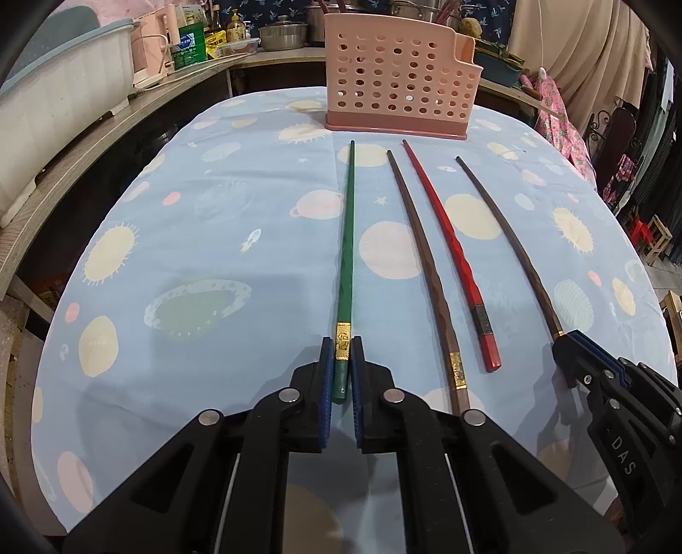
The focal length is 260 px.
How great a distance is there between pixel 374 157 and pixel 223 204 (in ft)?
0.479

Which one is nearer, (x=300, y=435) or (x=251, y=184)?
(x=300, y=435)

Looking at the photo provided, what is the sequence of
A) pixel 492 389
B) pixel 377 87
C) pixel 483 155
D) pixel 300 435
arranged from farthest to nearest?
pixel 483 155 → pixel 377 87 → pixel 492 389 → pixel 300 435

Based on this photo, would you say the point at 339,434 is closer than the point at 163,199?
Yes

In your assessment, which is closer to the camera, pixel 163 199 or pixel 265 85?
pixel 163 199

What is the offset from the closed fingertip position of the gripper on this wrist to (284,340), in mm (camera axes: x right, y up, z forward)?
(-29, 2, 0)

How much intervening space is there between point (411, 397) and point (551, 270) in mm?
175

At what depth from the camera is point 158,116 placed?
0.444 meters

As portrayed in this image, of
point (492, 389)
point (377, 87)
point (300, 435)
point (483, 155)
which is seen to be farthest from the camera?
point (483, 155)

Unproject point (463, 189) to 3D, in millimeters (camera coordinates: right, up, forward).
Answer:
(110, 79, 210)

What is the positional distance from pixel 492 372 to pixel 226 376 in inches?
5.54

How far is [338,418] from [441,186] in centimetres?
19.8

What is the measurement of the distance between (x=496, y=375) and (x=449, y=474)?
0.320 ft

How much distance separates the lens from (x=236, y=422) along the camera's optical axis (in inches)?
2.64

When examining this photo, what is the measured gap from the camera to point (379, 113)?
0.842 feet

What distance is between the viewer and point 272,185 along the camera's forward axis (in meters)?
0.205

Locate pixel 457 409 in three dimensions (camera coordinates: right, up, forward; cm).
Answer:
(5.6, -6.5, 10.7)

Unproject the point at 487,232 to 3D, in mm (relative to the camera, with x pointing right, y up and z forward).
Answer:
(114, 35, 180)

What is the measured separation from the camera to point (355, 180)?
20.9 centimetres

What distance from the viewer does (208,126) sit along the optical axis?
29.9 centimetres

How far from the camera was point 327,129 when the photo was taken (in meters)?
0.274

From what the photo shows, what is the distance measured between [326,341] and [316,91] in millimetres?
452

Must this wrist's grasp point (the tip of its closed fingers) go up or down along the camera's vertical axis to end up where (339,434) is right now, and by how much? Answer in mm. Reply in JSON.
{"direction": "down", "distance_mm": 37}

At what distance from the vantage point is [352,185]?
7.99 inches

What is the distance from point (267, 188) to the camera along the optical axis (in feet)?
0.666

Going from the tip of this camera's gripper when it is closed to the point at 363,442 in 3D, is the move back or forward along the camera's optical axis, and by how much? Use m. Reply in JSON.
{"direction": "back", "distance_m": 0.068}

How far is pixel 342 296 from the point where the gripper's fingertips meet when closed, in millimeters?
28
